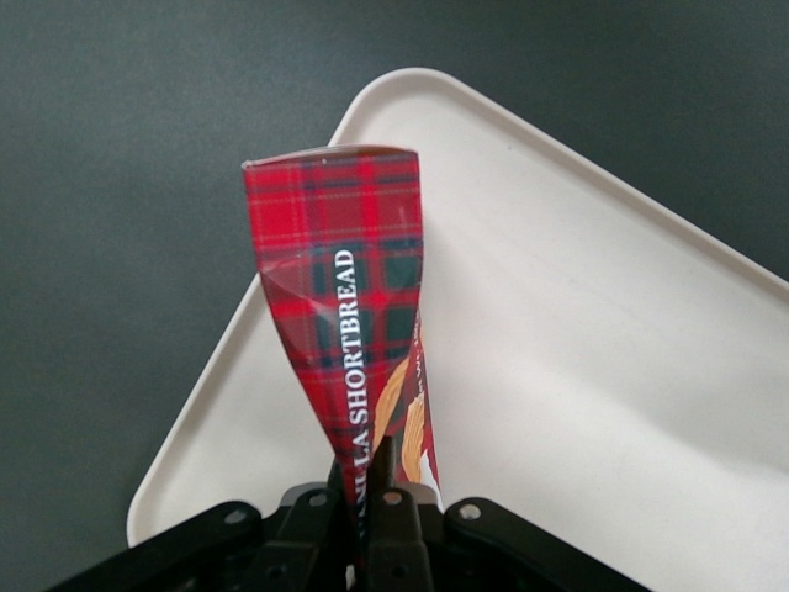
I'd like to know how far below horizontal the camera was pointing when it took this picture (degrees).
86 deg

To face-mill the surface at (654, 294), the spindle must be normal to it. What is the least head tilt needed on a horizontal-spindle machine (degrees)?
89 deg

